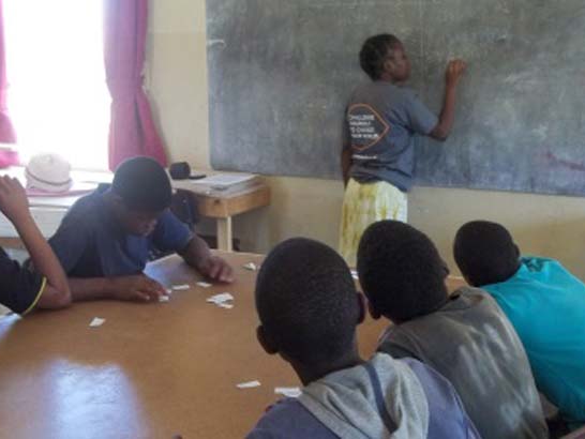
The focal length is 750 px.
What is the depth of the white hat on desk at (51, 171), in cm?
430.1
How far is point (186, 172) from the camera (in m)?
4.44
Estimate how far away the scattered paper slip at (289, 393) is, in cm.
161.4
